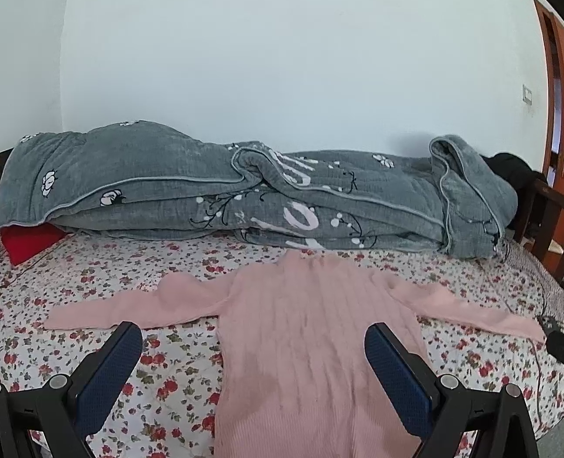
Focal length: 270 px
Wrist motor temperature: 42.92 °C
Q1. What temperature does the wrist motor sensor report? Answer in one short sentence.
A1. The wrist motor is at 42.92 °C.

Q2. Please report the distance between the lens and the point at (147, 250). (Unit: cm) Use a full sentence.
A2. The distance from the camera to the point at (147, 250) is 65.0 centimetres.

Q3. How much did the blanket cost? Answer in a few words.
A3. Can't tell from the photo.

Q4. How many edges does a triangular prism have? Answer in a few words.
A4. Nine edges.

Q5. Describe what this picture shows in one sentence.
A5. A pink long-sleeved garment lies spread out on a bed with a floral sheet, with a rolled-up grey-blue blanket behind it and two gripper jaws in the foreground.

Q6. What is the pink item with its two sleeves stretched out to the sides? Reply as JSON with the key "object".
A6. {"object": "long-sleeved top"}

